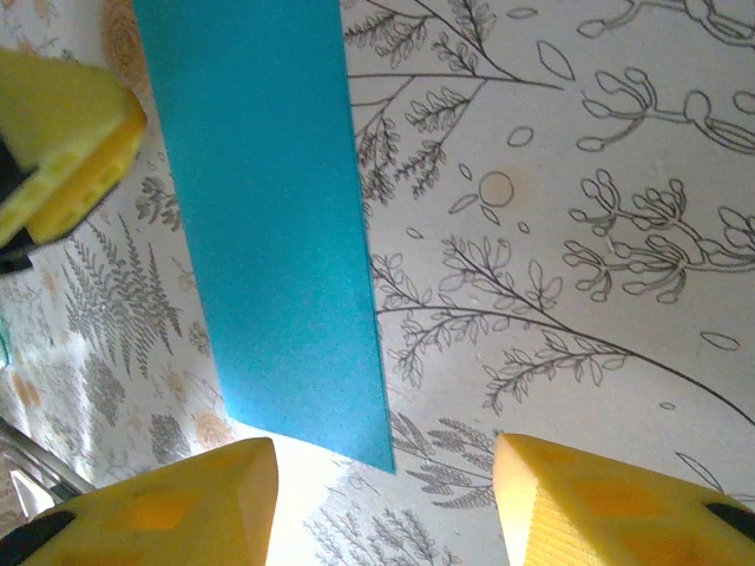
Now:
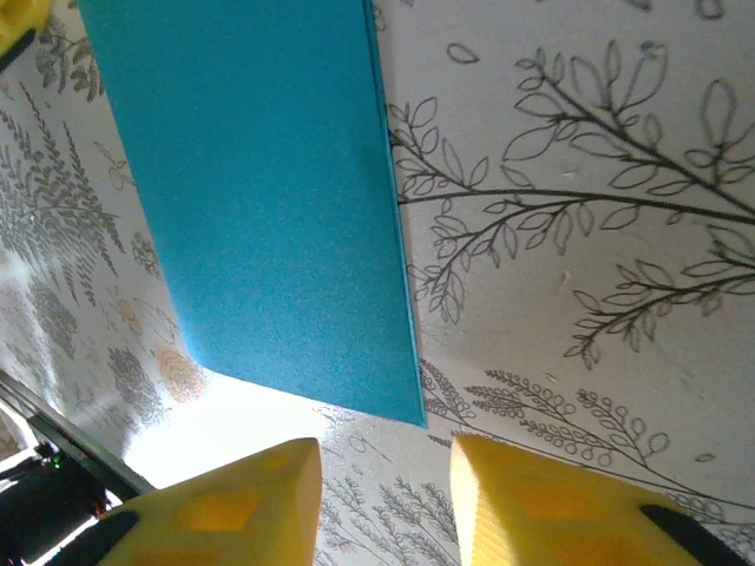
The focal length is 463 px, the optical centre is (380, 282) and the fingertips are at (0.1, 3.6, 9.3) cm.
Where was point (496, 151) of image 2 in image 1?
[434, 285]
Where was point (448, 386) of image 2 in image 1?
[417, 431]
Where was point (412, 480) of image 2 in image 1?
[395, 509]
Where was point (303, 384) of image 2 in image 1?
[318, 434]
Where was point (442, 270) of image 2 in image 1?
[409, 353]
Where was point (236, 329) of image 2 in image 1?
[267, 383]
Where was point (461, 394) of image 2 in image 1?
[425, 437]
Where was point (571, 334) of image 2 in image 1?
[485, 392]
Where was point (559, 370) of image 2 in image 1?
[481, 417]
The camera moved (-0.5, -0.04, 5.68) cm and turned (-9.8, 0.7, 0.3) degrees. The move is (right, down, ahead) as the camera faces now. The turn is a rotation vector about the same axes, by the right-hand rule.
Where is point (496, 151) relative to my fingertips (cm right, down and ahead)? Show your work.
Same point in image 1: (434, 285)
Lens distortion: small
With the camera's turn undone = (434, 285) rotated by (9.8, -0.7, -0.3) degrees = (429, 205)
Disparity in x = 429 − 496 = -67 px
Pixels from centre = 429 − 380 = 49 px
Depth = (focal length × move right − pixels from centre × move ahead) ÷ disparity = (463 × (-0.5) − 49 × 5.68) ÷ (-67) = (-231.5 − 278.32) ÷ (-67) = -509.82 ÷ (-67) = 7.6 cm
Right of the camera = (x − centre x) × depth ÷ focal length = (496 − 380) × 7.6 ÷ 463 = 1.9 cm
Down from the camera = (y − centre y) × depth ÷ focal length = (151 − 282) × 7.6 ÷ 463 = -2.2 cm
From the fingertips = (right, down, depth) − fingertips = (1.9, -2.2, 7.6) − (0.1, 3.6, 9.3) = (1.8, -5.8, -1.7) cm
If I closed now, would that point be between the fingertips? no
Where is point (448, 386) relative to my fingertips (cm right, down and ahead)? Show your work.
Same point in image 1: (417, 431)
Lens distortion: small
With the camera's turn undone = (417, 431) rotated by (9.8, -0.7, -0.3) degrees = (411, 347)
Disparity in y = 347 − 386 = -39 px
Pixels from centre = 347 − 282 = 65 px
Depth = (focal length × move down − pixels from centre × move ahead) ÷ disparity = (463 × (-0.04) − 65 × 5.68) ÷ (-39) = (-18.52 − 369.2) ÷ (-39) = -387.72 ÷ (-39) = 9.9 cm
Right of the camera = (x − centre x) × depth ÷ focal length = (448 − 380) × 9.9 ÷ 463 = 1.5 cm
Down from the camera = (y − centre y) × depth ÷ focal length = (386 − 282) × 9.9 ÷ 463 = 2.2 cm
From the fingertips = (right, down, depth) − fingertips = (1.5, 2.2, 9.9) − (0.1, 3.6, 9.3) = (1.4, -1.4, 0.6) cm
If I closed now, would that point be between the fingertips? maybe
